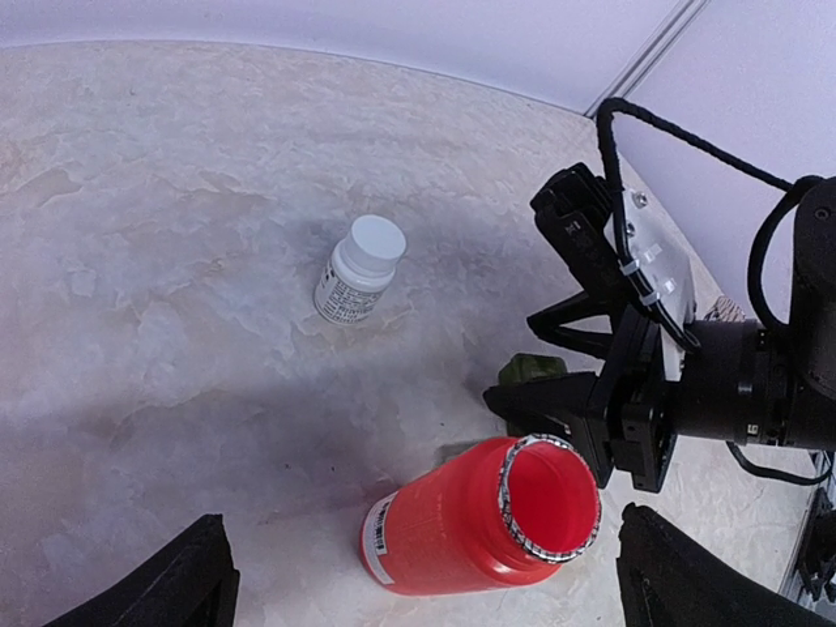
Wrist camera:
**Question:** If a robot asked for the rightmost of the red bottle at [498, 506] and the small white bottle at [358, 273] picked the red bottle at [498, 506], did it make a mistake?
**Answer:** No.

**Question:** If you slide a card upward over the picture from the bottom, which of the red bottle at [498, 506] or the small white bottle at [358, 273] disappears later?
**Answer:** The small white bottle.

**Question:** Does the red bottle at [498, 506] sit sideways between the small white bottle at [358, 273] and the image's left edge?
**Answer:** No.

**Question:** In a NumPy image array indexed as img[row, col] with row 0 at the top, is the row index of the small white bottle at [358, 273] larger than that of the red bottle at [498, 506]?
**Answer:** No.

